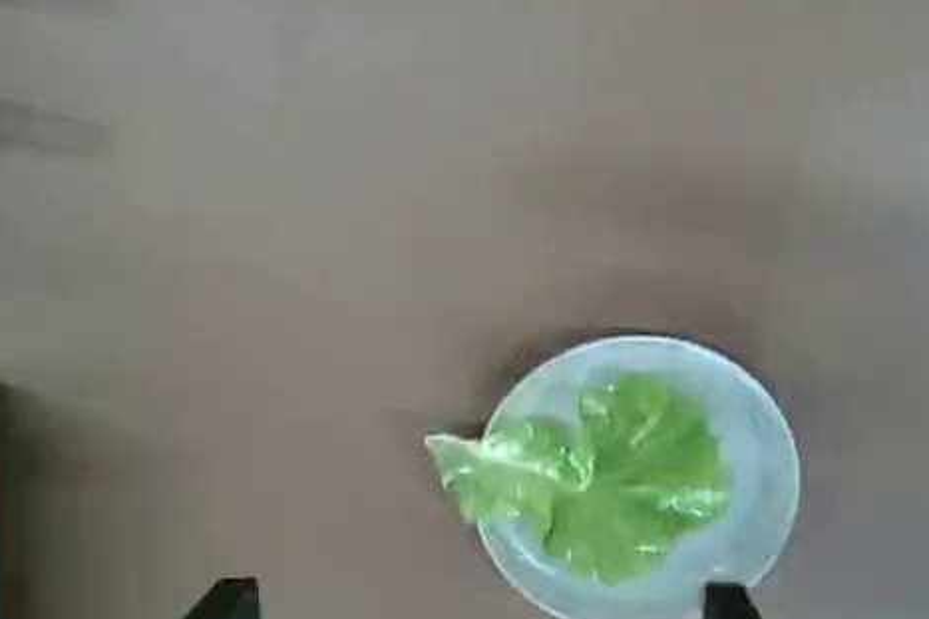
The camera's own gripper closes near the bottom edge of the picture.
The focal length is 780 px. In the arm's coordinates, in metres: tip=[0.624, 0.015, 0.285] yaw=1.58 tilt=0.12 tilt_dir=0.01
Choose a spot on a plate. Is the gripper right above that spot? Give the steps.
Plate: pixel (756, 474)
Where the gripper would land: (520, 309)
Gap right in the picture ≈ 0.134 m
Gap up in the picture ≈ -0.096 m
Picture right, in the arm's axes = (cos(yaw), sin(yaw)) = (cos(1.58), sin(1.58)) = (-0.009, 1.000)
Picture up, in the arm's axes = (-sin(yaw), cos(yaw)) = (-1.000, -0.009)
Move = gap right × picture right + gap up × picture up = 0.134 × (-0.009, 1.000) + (-0.096) × (-1.000, -0.009) = (0.095, 0.135) m
Goal = tip + move = (0.624, 0.015) + (0.095, 0.135) = (0.719, 0.150) m
Distance to move = √(0.095² + 0.135²) = 0.165 m
Lined up (within 0.02 m)? 0.165 ≥ 0.02, so no
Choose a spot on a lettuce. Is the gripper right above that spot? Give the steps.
Lettuce: pixel (589, 470)
Where the gripper would land: (520, 309)
Gap right in the picture ≈ 0.039 m
Gap up in the picture ≈ -0.093 m
Picture right, in the arm's axes = (cos(yaw), sin(yaw)) = (cos(1.58), sin(1.58)) = (-0.009, 1.000)
Picture up, in the arm's axes = (-sin(yaw), cos(yaw)) = (-1.000, -0.009)
Move = gap right × picture right + gap up × picture up = 0.039 × (-0.009, 1.000) + (-0.093) × (-1.000, -0.009) = (0.093, 0.040) m
Goal = tip + move = (0.624, 0.015) + (0.093, 0.040) = (0.717, 0.055) m
Distance to move = √(0.093² + 0.040²) = 0.101 m
Lined up (within 0.02 m)? 0.101 ≥ 0.02, so no
